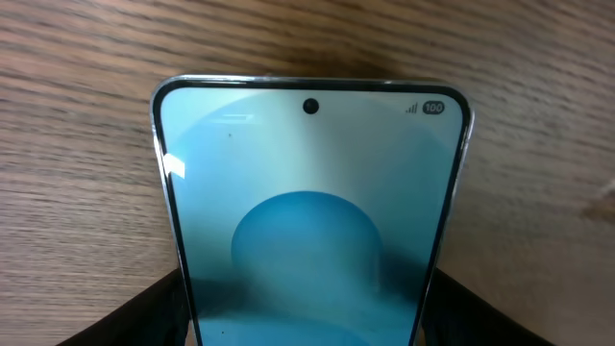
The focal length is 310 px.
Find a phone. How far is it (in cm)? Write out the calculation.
Position in the image: (310, 163)
Edges: (168, 210), (449, 210)
Size in pixels = 449 - 168 = 281 px
True size ≈ 6.6 cm
Distance = focal length * true size / size in pixels = 310 * 6.6 / 281 = 7.3 cm
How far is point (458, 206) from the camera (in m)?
0.100
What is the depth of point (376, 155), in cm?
6.6
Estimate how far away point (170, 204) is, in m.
0.072
